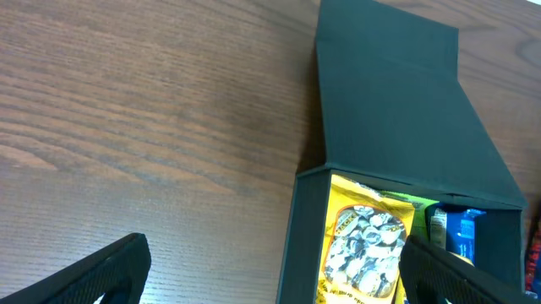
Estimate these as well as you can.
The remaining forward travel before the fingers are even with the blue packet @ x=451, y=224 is 145 mm.
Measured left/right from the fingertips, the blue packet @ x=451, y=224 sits 182 mm right.
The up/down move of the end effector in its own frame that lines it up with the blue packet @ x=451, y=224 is 114 mm down.
